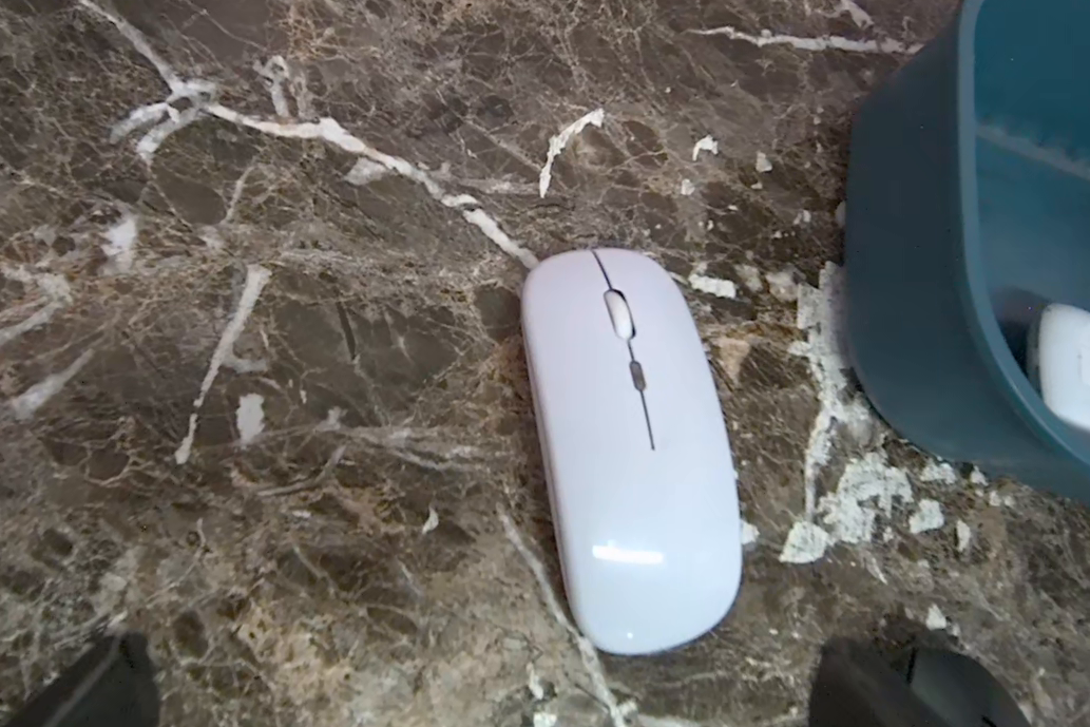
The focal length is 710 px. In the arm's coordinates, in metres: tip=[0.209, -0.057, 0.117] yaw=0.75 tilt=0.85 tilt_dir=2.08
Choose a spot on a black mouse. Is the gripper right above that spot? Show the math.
Black mouse: at (966, 697)
Where the gripper would land: (371, 608)
Error right in the picture ≈ 0.175 m
Error up in the picture ≈ -0.025 m
Picture right, in the arm's axes = (cos(yaw), sin(yaw)) = (cos(0.75), sin(0.75)) = (0.732, 0.682)
Picture up, in the arm's axes = (-sin(yaw), cos(yaw)) = (-0.682, 0.732)
Move = error right × picture right + error up × picture up = 0.175 × (0.732, 0.682) + (-0.025) × (-0.682, 0.732) = (0.145, 0.101) m
Target = tip + move = (0.209, -0.057) + (0.145, 0.101) = (0.354, 0.044) m
Distance to move = √(0.145² + 0.101²) = 0.177 m
Lined up (within 0.02 m)? 0.177 ≥ 0.02, so no
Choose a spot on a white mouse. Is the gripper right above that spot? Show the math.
White mouse: at (635, 442)
Where the gripper would land: (371, 608)
Error right in the picture ≈ 0.069 m
Error up in the picture ≈ 0.041 m
Picture right, in the arm's axes = (cos(yaw), sin(yaw)) = (cos(0.75), sin(0.75)) = (0.732, 0.682)
Picture up, in the arm's axes = (-sin(yaw), cos(yaw)) = (-0.682, 0.732)
Move = error right × picture right + error up × picture up = 0.069 × (0.732, 0.682) + 0.041 × (-0.682, 0.732) = (0.023, 0.077) m
Target = tip + move = (0.209, -0.057) + (0.023, 0.077) = (0.232, 0.020) m
Distance to move = √(0.023² + 0.077²) = 0.080 m
Lined up (within 0.02 m)? 0.080 ≥ 0.02, so no
